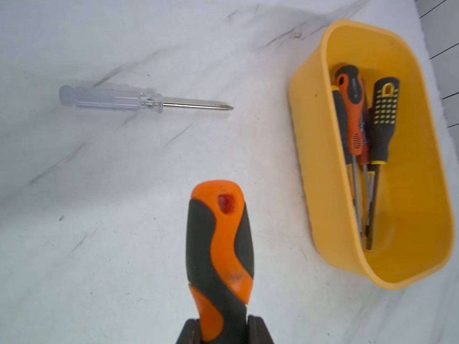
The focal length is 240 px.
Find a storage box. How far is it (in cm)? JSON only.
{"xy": [316, 185], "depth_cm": 23.8}
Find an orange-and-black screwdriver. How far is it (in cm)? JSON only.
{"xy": [220, 244], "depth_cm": 7.6}
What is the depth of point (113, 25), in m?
0.20
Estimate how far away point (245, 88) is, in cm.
24.8
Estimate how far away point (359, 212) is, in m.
0.28
